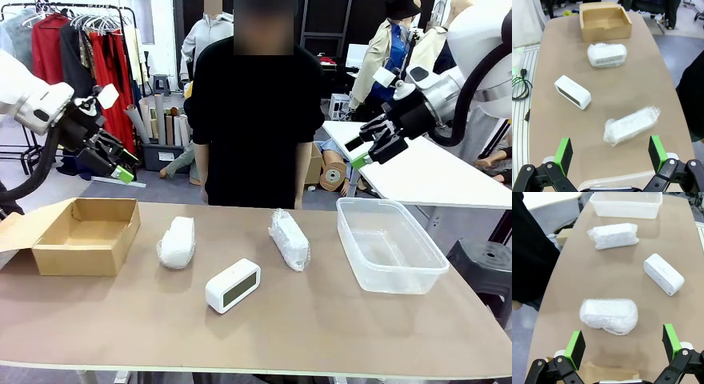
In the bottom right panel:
The range from the camera to point [637, 250] is 21.3 inches.
Depth-wise, point [554, 242] exceeds point [620, 290] by 51.4 inches.
From point [607, 235] to the bare clock at [663, 274] it is 9.5 inches.
The depth of the bare clock at [663, 274] is 15.9 inches.
From where the picture was taken, point [561, 198] is about 33.3 inches away.
